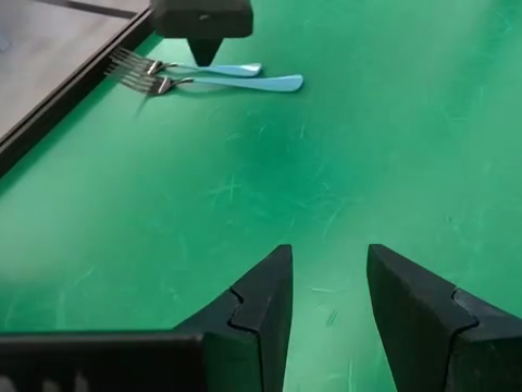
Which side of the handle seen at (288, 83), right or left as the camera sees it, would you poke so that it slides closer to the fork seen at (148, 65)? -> Right
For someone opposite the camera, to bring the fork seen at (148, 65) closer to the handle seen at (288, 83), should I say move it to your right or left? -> Left
